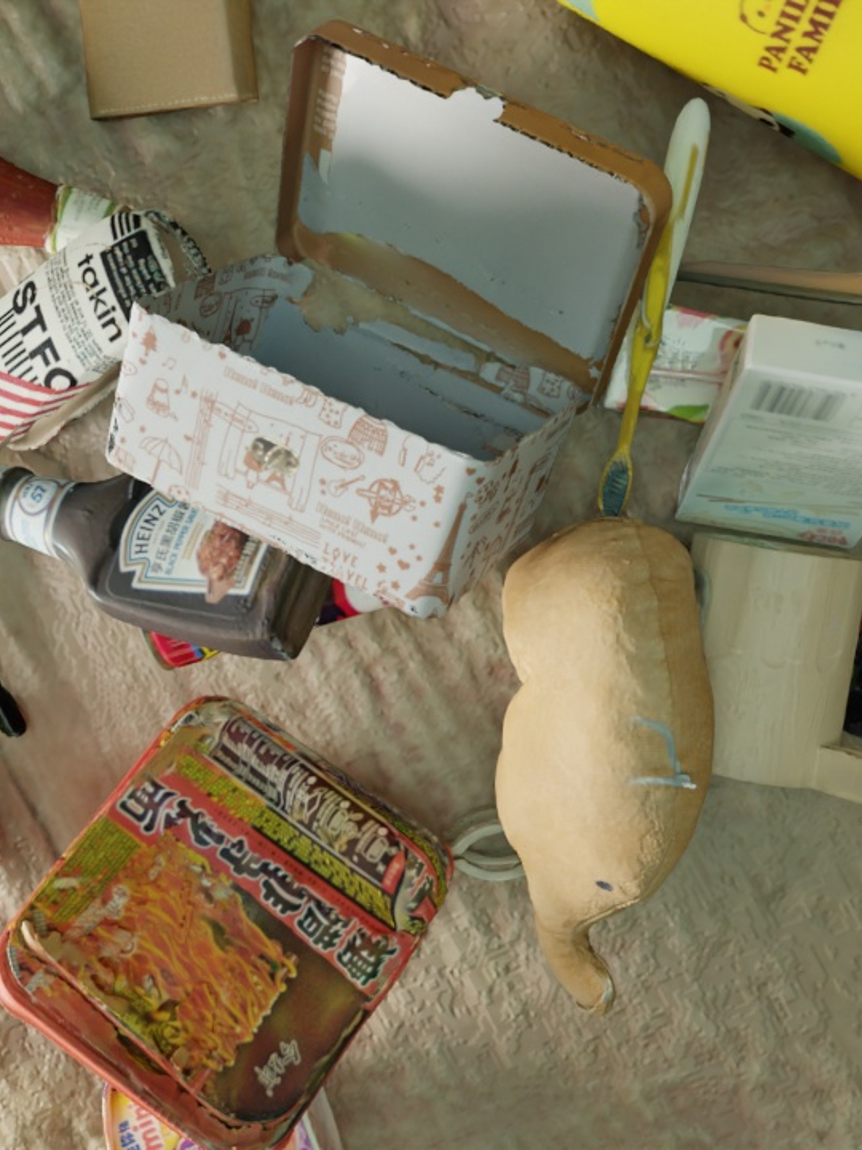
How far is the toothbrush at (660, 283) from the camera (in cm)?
64.0
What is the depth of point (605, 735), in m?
0.613
